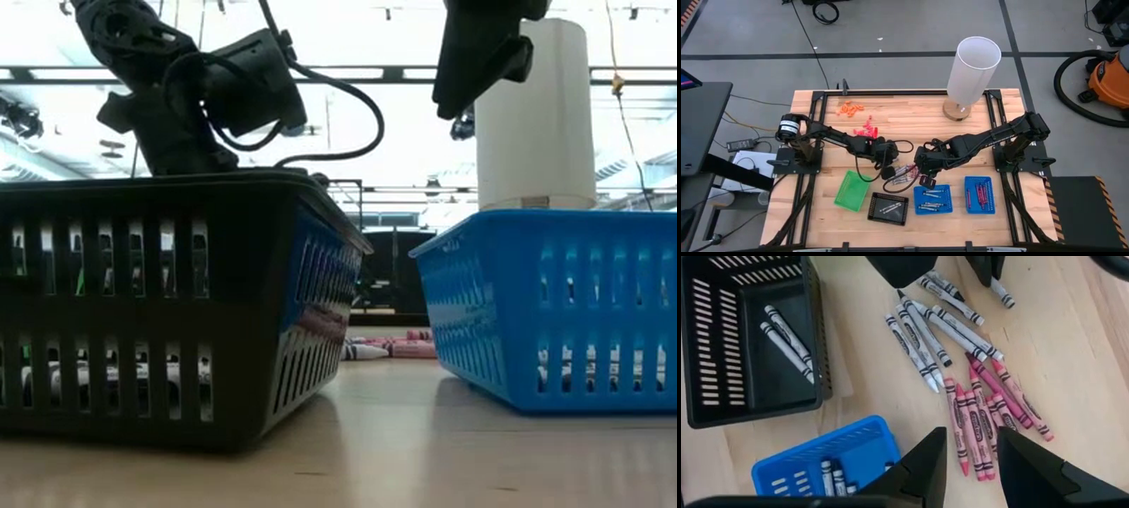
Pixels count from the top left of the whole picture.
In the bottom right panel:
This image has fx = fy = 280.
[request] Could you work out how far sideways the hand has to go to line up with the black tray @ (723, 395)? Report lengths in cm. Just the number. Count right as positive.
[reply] -21.5
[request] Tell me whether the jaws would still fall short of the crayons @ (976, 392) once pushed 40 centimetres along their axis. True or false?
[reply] False.
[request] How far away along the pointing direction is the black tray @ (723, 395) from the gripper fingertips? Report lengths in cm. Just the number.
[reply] 14.0
